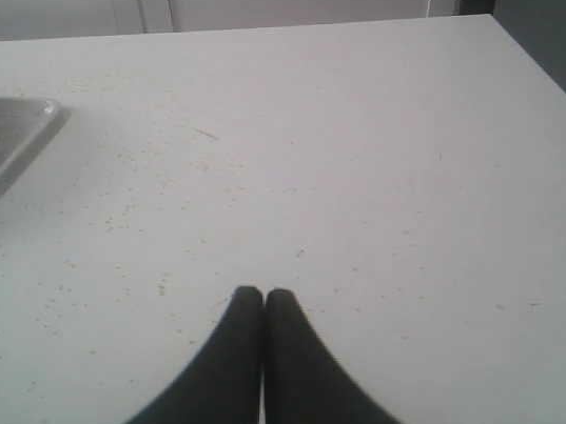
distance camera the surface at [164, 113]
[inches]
Around 20.1 in.
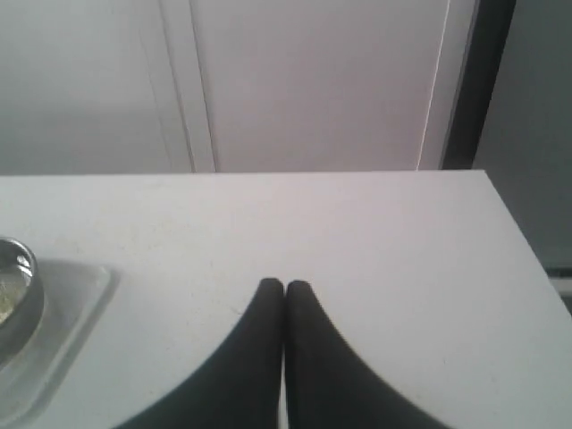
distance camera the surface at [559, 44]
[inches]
Around 27.8 in.
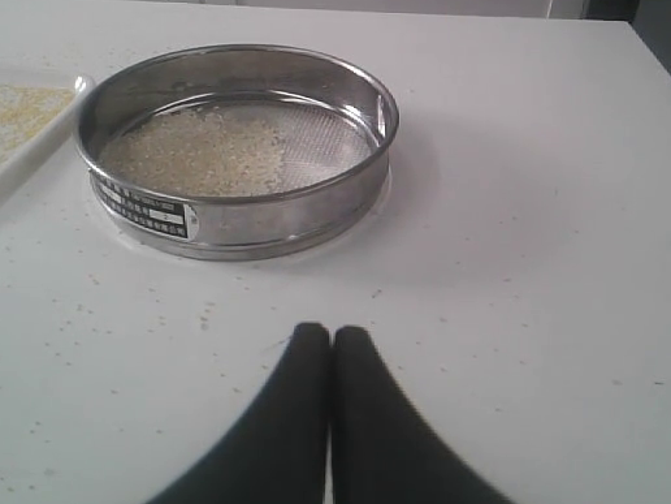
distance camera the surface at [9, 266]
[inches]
Around 14.3 in.
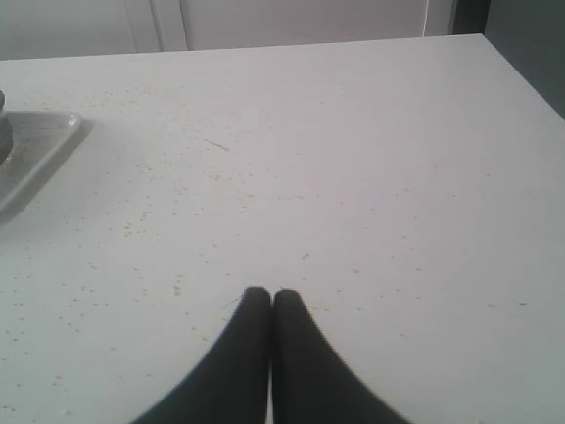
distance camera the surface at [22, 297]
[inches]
Around 13.1 in.
